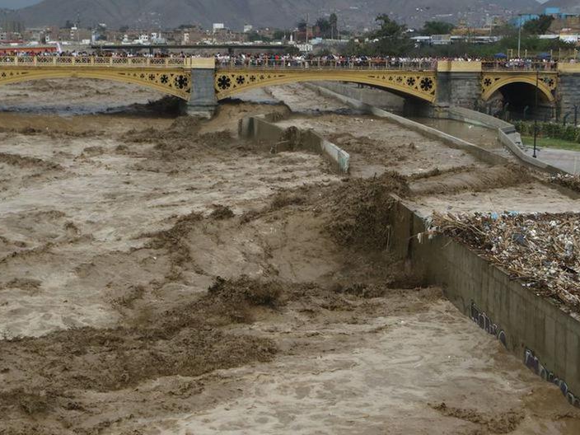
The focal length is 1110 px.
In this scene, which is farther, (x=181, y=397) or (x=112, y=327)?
(x=112, y=327)

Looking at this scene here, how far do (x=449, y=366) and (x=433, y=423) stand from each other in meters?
3.81

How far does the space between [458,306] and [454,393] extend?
21.3ft

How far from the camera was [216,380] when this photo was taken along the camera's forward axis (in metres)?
23.5

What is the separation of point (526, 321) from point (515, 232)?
4311mm

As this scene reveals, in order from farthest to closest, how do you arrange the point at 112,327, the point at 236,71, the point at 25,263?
1. the point at 236,71
2. the point at 25,263
3. the point at 112,327

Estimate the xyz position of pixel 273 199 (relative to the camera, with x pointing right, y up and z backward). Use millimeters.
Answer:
(-600, 663, -41497)

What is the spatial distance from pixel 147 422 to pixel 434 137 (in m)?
39.4

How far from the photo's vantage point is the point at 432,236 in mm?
31034

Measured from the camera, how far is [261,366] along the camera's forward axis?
24.7 m

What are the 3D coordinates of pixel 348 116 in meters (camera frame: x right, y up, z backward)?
(3.89, 6.76, -74.24)

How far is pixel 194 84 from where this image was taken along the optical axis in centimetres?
7550

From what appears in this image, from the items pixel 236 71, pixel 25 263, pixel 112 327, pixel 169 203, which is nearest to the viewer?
pixel 112 327

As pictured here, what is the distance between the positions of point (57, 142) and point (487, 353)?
43470mm

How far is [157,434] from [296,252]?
15.5 meters

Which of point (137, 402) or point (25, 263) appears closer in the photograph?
point (137, 402)

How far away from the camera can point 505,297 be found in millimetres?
25989

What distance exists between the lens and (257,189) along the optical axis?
45580 millimetres

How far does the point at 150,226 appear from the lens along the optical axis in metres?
38.8

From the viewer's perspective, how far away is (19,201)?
44.1 metres

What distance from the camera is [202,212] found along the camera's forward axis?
40.6 meters

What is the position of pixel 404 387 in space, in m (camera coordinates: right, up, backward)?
(2.46, -3.64, -23.65)

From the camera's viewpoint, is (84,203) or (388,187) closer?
(388,187)
